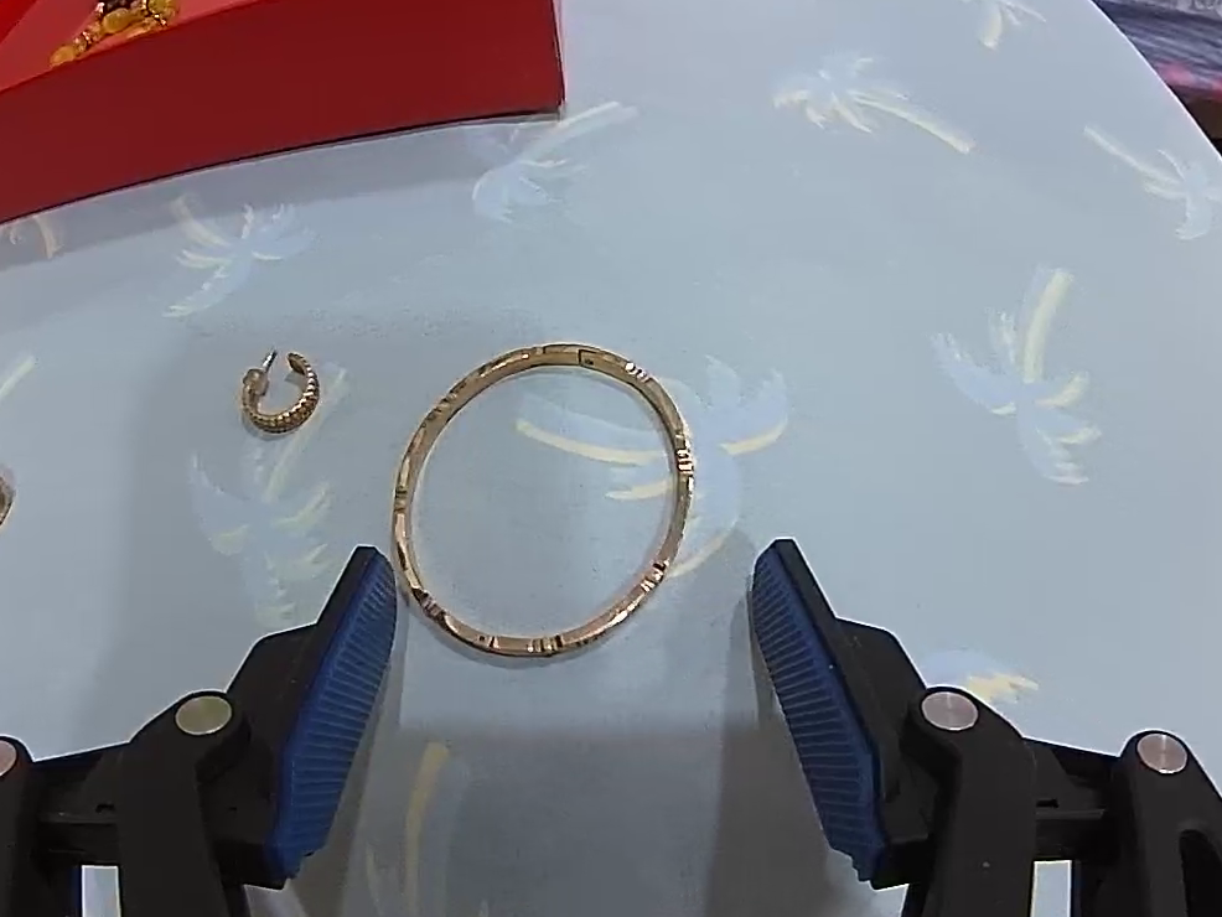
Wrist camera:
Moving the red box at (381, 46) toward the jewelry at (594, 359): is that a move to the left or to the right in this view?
Right.
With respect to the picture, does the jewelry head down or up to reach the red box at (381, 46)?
Up.
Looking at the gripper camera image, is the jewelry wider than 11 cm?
No.
